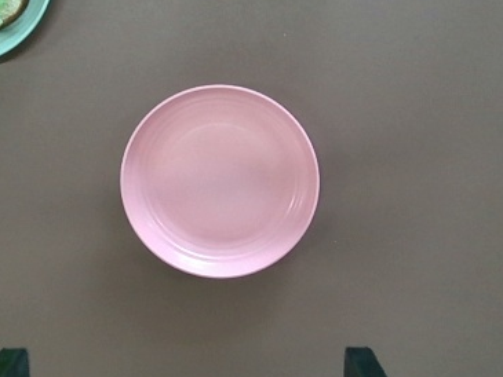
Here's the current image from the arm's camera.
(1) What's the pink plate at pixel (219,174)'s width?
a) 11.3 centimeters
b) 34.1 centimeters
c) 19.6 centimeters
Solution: c
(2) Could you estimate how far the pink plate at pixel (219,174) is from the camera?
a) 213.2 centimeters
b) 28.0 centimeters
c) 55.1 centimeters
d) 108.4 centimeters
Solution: c
